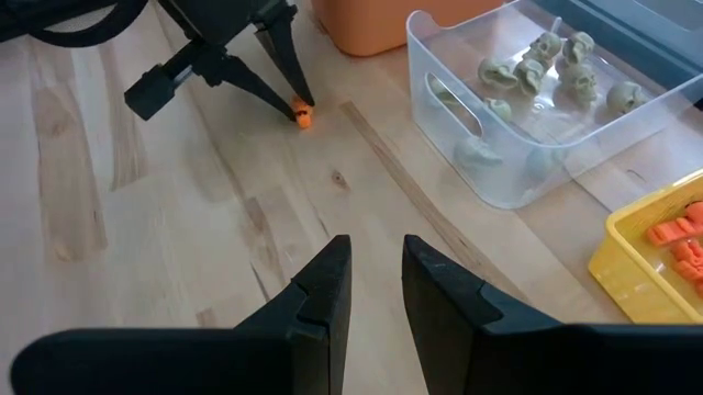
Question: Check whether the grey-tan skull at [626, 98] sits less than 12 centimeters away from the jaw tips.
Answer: No

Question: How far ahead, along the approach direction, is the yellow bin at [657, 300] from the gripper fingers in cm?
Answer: 4.7 centimeters

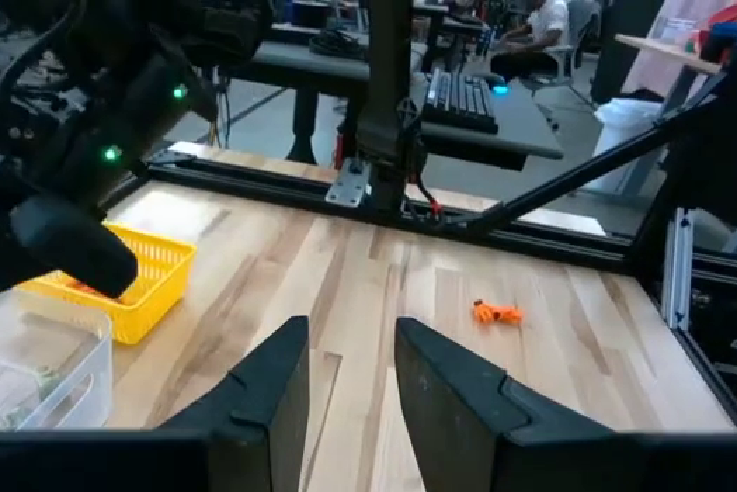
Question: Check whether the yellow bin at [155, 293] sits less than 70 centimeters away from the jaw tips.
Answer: Yes

